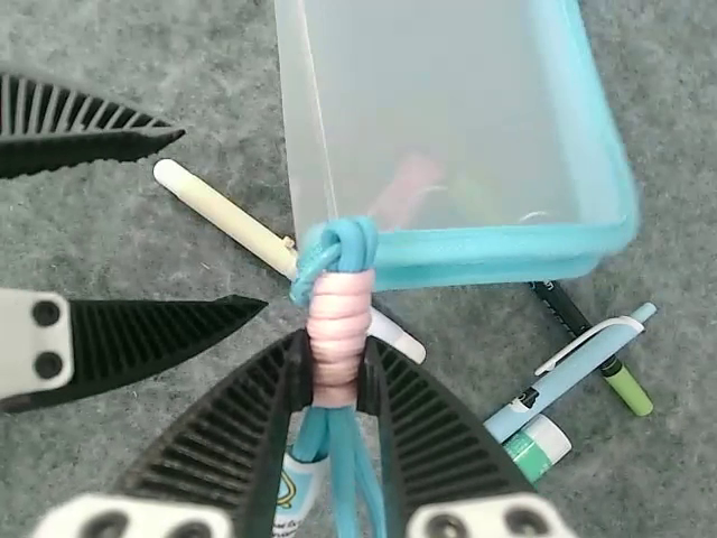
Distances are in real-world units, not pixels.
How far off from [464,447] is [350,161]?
0.16m

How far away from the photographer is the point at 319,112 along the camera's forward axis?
0.23 metres

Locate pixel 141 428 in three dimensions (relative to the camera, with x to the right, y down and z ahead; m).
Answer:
(-0.099, 0.070, 0.222)

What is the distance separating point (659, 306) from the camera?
0.24 m

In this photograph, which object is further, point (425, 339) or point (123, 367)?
point (425, 339)

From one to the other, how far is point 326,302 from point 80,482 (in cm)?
16.6

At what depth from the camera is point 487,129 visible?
0.23 metres

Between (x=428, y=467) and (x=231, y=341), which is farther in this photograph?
(x=231, y=341)

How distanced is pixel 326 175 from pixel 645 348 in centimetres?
17.3

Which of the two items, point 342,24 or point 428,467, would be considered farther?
point 342,24

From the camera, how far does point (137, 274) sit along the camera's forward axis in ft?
0.74

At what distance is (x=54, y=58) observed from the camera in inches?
8.89

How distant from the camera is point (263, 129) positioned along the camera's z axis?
0.23 meters

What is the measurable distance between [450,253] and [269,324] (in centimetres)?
8.9

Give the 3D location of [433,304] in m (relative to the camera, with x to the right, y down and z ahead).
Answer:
(0.030, 0.016, 0.235)

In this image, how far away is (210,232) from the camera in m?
0.23

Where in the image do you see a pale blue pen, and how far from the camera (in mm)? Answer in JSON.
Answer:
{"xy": [583, 363], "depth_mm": 225}

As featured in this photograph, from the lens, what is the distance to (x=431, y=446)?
0.09m

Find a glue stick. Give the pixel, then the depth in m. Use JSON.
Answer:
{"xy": [537, 443], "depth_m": 0.223}
